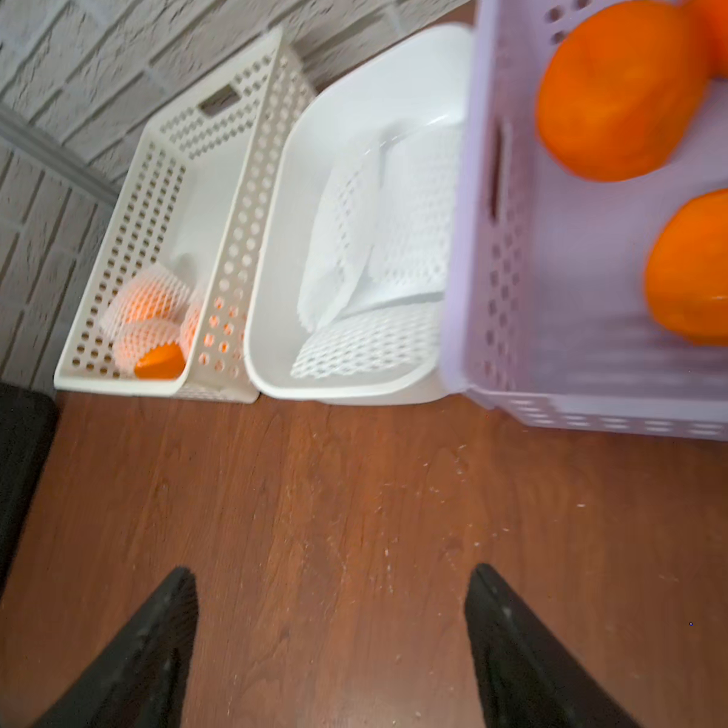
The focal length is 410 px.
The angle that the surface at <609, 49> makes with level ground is 13°.
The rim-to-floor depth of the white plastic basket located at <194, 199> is 7 centimetres.
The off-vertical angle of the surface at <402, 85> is 24°.
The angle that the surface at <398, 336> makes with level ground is 18°.
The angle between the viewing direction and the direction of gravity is 38°.
